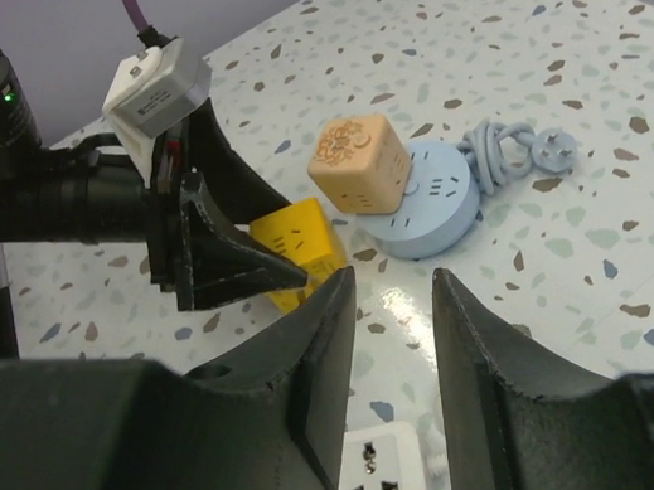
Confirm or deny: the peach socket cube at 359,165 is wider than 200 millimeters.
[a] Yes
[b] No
b
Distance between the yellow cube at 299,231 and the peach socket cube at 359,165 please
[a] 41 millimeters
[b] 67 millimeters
b
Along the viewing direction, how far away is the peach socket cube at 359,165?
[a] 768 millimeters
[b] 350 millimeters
b
